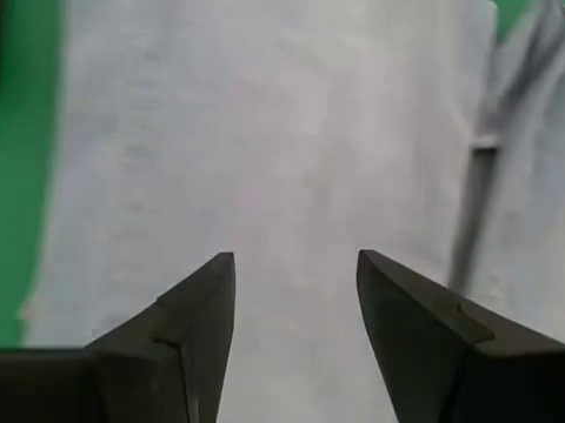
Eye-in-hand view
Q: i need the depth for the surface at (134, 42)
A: Depth: 0.222 m.
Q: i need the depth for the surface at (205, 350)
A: Depth: 0.070 m.
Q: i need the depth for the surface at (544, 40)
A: Depth: 0.300 m.
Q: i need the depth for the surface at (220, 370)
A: Depth: 0.085 m.
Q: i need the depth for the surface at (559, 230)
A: Depth: 0.266 m.
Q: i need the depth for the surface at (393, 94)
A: Depth: 0.268 m.
